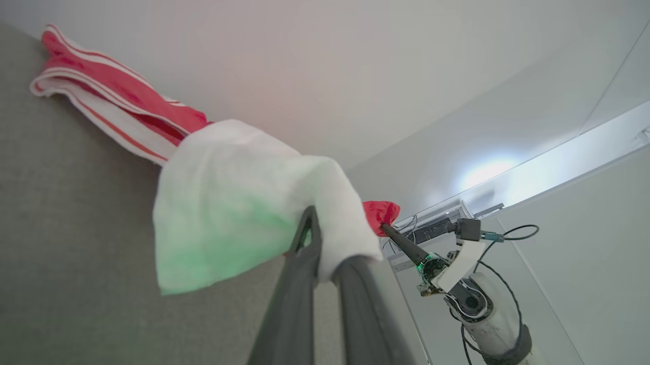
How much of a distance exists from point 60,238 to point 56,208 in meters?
0.02

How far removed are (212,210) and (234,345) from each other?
0.11m

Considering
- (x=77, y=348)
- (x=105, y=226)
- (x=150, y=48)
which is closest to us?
(x=77, y=348)

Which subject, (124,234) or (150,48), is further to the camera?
(150,48)

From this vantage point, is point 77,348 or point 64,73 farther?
point 64,73

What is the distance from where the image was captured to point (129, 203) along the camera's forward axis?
0.17 m

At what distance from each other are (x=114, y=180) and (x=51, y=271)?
0.07m

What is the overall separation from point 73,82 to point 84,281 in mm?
142

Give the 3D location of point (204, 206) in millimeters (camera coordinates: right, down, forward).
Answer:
(-59, 17, 125)

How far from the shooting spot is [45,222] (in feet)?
0.41

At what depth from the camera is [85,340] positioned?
113mm

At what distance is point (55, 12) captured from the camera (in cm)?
25.3

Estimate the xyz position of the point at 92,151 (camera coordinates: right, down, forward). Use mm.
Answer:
(-155, -14, 165)

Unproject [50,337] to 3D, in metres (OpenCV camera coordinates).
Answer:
(-0.122, 0.074, 0.104)

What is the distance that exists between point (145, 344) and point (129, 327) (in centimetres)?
1.3

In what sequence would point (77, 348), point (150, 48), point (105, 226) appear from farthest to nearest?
1. point (150, 48)
2. point (105, 226)
3. point (77, 348)

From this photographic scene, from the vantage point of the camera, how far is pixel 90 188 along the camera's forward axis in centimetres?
15.1

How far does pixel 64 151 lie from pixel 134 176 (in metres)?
0.04

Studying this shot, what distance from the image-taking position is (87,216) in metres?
0.14

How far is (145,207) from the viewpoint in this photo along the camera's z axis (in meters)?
0.17

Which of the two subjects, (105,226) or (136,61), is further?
(136,61)

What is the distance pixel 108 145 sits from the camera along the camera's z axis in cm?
17.6

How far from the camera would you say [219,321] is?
0.17 m
